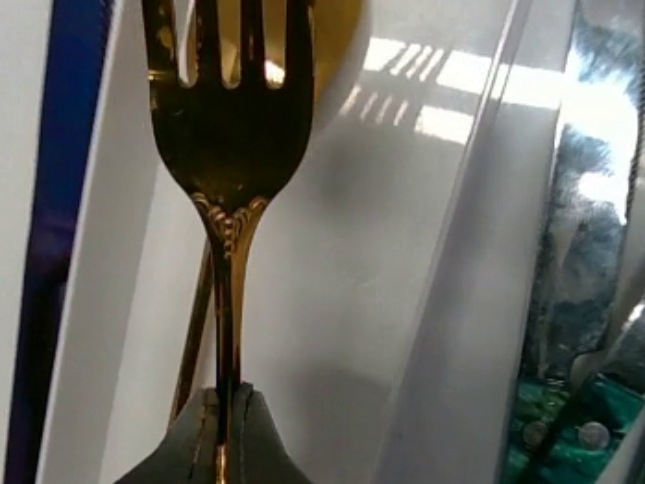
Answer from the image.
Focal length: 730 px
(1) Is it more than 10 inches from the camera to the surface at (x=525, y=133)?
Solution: no
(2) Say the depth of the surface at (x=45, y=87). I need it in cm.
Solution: 19.7
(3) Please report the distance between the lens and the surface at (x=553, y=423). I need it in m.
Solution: 0.164
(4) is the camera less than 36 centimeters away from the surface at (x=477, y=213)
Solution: yes
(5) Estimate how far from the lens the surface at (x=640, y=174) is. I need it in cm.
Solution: 16.3
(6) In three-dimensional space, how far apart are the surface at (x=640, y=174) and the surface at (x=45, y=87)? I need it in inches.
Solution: 5.9
